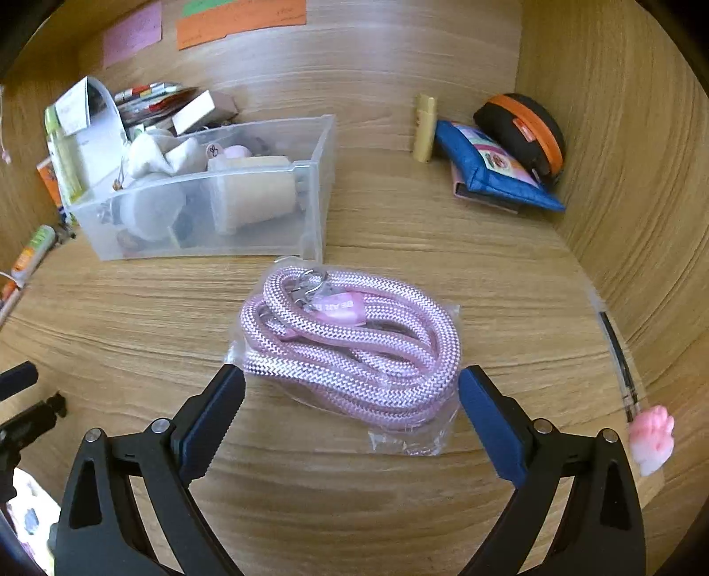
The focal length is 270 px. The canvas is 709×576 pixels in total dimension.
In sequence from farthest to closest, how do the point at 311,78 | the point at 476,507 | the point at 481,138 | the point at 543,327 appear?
the point at 311,78 → the point at 481,138 → the point at 543,327 → the point at 476,507

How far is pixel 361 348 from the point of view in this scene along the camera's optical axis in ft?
0.447

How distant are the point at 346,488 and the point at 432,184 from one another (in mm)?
316

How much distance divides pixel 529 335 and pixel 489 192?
0.477 ft

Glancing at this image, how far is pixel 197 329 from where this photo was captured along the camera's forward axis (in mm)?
156

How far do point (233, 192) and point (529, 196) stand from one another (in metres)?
0.265

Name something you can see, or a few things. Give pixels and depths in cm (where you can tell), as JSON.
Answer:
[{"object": "blue pouch", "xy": [496, 173], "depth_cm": 22.0}, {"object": "pink rope", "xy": [350, 341]}]

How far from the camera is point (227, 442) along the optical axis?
0.365 feet

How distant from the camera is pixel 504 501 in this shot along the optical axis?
89mm

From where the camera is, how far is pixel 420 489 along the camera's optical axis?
99 mm

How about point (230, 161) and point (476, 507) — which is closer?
point (476, 507)

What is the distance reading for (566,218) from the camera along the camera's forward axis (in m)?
0.233

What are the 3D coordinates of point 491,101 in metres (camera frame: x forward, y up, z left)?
(0.260, 0.257, -0.188)

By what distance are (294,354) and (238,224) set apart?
107 millimetres

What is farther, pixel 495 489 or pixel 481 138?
pixel 481 138

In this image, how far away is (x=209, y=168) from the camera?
0.579 feet

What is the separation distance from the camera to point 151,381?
0.420 feet

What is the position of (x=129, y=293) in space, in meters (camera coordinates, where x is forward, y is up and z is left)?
(0.175, 0.001, 0.185)
